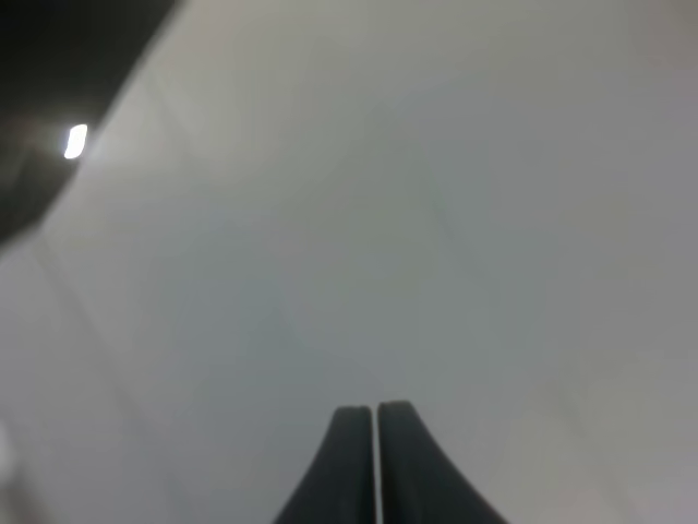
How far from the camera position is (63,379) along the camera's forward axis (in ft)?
1.62

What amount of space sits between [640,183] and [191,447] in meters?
0.33

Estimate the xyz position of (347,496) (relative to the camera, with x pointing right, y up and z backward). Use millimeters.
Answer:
(0, -29, -83)

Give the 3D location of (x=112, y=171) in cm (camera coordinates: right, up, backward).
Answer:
(-17.5, 7.1, -49.7)

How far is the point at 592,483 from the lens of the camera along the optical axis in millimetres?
368

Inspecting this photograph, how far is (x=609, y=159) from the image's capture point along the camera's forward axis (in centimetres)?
38.5

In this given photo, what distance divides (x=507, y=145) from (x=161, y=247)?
0.822 feet

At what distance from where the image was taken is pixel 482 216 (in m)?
0.40

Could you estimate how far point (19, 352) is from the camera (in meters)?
0.51

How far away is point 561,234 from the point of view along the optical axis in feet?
1.27

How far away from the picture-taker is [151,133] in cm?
48.9

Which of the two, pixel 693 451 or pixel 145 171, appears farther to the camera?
pixel 145 171

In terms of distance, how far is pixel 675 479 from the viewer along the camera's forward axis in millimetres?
355

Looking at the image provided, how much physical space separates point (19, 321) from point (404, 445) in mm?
490

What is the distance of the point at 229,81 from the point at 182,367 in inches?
8.10

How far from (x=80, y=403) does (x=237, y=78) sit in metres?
0.26

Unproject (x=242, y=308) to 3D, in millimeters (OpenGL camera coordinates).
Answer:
(-71, -29, -451)

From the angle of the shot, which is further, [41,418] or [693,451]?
[41,418]

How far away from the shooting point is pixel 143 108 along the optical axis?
0.49 metres

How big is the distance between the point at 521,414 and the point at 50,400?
342 millimetres

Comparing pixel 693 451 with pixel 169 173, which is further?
pixel 169 173
